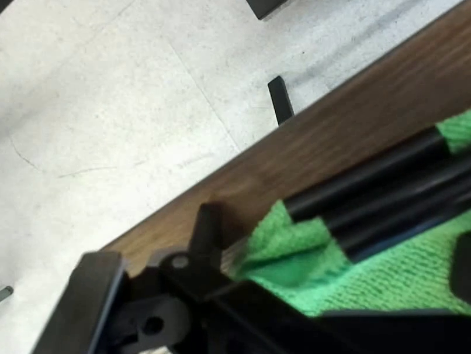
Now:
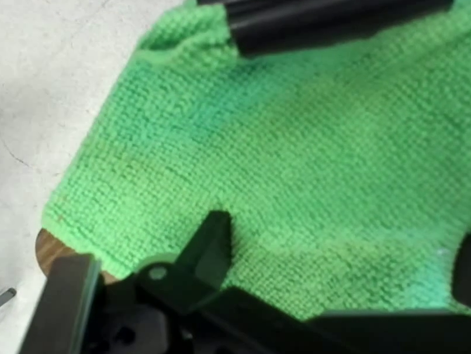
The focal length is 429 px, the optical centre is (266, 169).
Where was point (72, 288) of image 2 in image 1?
on the gripper
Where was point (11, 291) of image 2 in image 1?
[9, 289]
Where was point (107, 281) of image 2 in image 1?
on the gripper
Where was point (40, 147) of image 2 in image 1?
[47, 148]
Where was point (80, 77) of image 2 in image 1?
[92, 82]
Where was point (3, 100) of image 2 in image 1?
[13, 100]
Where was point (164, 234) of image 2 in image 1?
hidden
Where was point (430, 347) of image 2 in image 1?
on the gripper
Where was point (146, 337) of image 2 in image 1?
on the gripper
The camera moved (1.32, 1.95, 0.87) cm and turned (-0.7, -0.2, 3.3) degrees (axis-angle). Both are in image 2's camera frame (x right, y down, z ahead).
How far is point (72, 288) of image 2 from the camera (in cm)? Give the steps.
Match in image 1: it moves with the camera, so can't triangulate
Depth ≈ 9.9 cm
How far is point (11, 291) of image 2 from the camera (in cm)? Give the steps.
Match in image 1: (9, 289)
Lens distortion: small
Without the rotation = (9, 289) rotated by (0.7, 0.2, -3.3) degrees = (19, 298)
Parallax in x = 19 - 11 = 8 px, too small to triangulate
Depth ≈ 110.8 cm
